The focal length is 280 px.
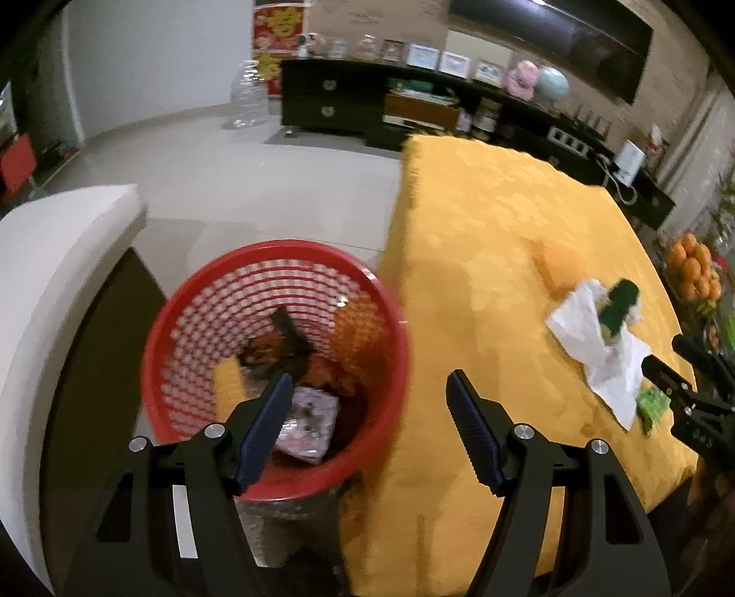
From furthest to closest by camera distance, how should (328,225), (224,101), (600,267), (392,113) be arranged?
(224,101)
(392,113)
(328,225)
(600,267)

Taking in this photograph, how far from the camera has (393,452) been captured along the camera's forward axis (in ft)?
0.550

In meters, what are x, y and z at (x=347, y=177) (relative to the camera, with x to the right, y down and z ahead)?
(-0.078, -0.504, 1.045)

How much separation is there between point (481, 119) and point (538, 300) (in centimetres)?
136.4

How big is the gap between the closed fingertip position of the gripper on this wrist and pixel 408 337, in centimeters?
6.8

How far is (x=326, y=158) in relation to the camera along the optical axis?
44.45 inches

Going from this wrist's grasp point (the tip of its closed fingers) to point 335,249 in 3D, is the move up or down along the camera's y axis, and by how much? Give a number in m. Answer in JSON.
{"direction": "up", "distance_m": 0.082}

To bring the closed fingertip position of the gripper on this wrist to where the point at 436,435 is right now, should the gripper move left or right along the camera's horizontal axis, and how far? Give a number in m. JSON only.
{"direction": "right", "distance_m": 0.047}

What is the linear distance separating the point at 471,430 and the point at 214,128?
198.5cm

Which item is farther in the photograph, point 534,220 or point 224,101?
point 224,101

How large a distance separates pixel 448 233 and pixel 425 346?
0.146 metres

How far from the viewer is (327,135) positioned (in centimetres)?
127.3

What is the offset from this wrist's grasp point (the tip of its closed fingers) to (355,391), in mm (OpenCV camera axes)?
(-12, 56, 158)

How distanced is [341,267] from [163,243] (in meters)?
0.882

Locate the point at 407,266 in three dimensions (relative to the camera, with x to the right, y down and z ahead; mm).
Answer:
(37, -37, 263)

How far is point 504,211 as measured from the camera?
0.345 metres

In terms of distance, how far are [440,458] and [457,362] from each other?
2.98 inches

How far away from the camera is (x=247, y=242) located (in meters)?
0.795

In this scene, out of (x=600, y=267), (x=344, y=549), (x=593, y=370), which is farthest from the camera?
(x=600, y=267)

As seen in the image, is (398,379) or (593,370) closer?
(398,379)

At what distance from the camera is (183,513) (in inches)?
14.57

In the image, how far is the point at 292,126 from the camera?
117.5cm

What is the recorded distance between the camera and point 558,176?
494mm

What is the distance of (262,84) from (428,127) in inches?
40.26

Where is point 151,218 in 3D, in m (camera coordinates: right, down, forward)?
(-0.855, -0.343, 0.846)

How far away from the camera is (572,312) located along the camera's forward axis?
0.707 ft

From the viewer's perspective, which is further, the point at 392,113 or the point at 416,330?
the point at 392,113
